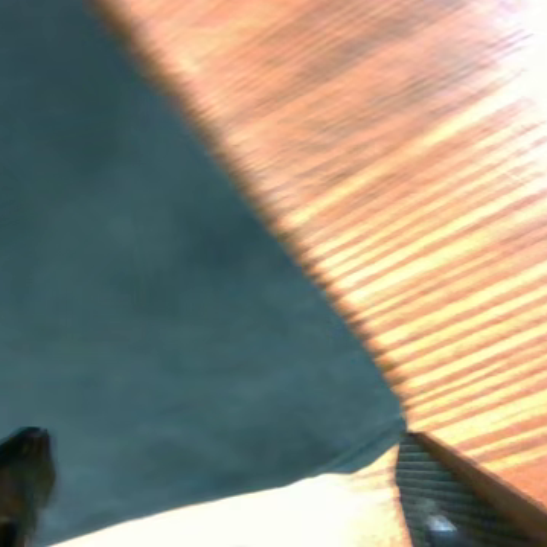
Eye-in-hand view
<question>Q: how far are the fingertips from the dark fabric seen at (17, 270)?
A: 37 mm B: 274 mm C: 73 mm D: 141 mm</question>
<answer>C</answer>
